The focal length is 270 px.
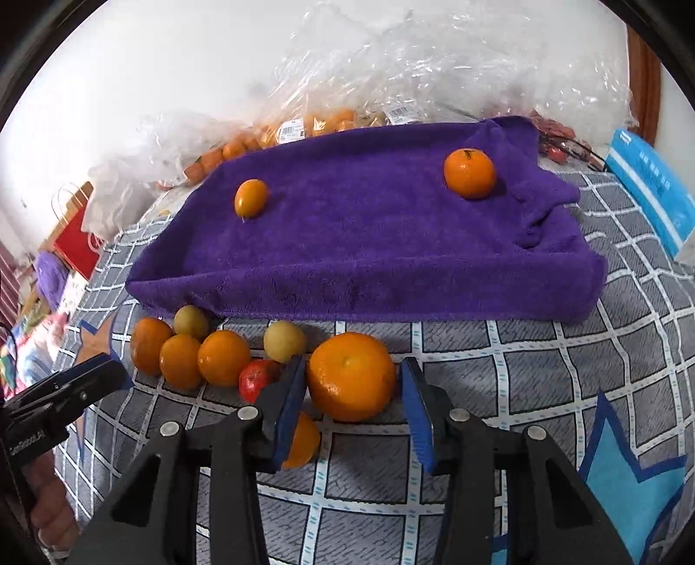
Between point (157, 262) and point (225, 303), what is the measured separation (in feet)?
0.332

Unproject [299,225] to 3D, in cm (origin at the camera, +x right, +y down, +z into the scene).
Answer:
(-4.4, -5.8, 21.2)

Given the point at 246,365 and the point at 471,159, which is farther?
the point at 471,159

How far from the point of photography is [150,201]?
464 mm

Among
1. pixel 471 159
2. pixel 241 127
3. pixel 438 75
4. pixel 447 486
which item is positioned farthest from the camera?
pixel 241 127

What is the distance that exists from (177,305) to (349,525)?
17.8 centimetres

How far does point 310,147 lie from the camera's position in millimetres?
264

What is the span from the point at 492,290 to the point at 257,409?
0.116 meters

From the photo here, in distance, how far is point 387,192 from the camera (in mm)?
216

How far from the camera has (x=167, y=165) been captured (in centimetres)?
30.7

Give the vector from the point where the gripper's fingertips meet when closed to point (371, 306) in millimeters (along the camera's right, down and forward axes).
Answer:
(9, -31, 11)

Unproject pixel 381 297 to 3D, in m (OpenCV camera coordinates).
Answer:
(0.015, 0.001, 0.135)

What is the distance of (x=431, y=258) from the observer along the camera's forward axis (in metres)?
0.119

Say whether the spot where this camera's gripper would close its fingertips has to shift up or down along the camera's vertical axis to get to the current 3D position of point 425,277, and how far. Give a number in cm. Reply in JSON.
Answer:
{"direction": "up", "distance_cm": 4.5}

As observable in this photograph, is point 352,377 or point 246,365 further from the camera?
point 246,365

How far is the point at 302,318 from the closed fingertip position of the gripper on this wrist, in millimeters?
45

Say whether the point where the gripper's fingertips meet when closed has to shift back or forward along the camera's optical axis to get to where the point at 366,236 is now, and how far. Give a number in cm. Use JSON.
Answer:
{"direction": "forward", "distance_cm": 5.7}

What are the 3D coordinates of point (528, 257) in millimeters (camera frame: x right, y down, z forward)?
(85, -19, 109)

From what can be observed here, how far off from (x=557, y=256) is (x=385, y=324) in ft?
0.333

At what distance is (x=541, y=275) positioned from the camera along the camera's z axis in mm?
110

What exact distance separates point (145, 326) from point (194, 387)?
59mm

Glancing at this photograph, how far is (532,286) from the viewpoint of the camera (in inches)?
4.48

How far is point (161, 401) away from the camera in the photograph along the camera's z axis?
0.137m

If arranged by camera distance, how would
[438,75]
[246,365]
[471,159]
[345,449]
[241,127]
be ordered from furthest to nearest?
[241,127] > [438,75] > [471,159] > [246,365] > [345,449]

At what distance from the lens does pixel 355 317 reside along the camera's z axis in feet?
0.484

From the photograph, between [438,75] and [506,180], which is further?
[438,75]

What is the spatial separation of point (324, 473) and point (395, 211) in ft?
0.591
